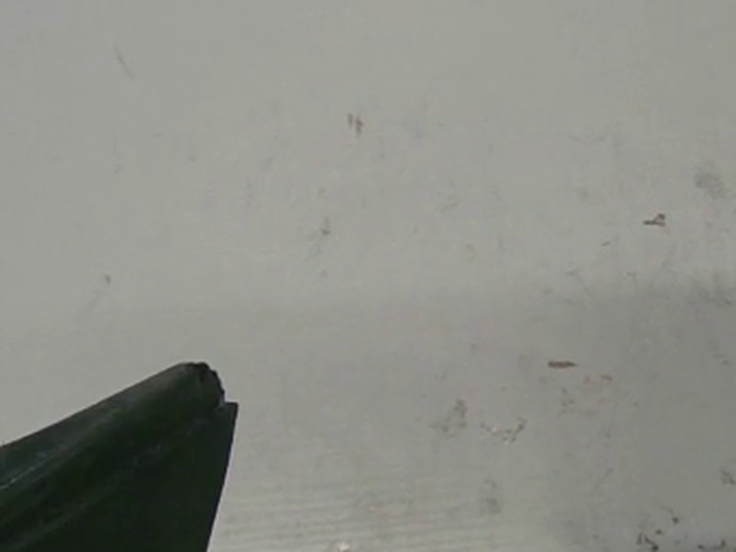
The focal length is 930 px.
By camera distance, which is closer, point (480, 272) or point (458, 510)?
point (458, 510)

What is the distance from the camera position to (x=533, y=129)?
46.5cm

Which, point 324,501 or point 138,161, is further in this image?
point 138,161

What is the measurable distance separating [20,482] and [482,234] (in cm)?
35.2

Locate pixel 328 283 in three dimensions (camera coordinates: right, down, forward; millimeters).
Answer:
(-16, 3, 428)

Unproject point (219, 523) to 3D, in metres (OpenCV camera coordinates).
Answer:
(-0.057, 0.099, 0.384)

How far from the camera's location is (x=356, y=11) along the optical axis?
49.3cm

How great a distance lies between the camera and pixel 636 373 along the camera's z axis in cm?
41.0

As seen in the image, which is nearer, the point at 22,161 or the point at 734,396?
the point at 734,396

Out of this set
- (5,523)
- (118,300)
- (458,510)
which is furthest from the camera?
(118,300)

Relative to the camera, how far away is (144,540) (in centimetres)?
12.3

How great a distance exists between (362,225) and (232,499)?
136 mm

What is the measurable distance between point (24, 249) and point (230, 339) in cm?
9.9

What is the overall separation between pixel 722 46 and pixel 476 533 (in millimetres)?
300

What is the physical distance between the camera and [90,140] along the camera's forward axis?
0.458 m

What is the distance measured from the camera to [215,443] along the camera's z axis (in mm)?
149

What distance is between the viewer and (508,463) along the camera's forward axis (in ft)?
1.287

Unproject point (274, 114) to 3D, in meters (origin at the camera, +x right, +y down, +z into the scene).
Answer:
(-0.043, -0.079, 0.466)

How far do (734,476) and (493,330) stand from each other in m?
0.126

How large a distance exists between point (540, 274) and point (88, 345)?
200 millimetres

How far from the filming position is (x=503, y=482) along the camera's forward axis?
38.9 centimetres

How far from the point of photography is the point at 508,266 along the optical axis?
432 mm

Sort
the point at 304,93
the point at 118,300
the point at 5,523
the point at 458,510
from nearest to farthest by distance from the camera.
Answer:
1. the point at 5,523
2. the point at 458,510
3. the point at 118,300
4. the point at 304,93
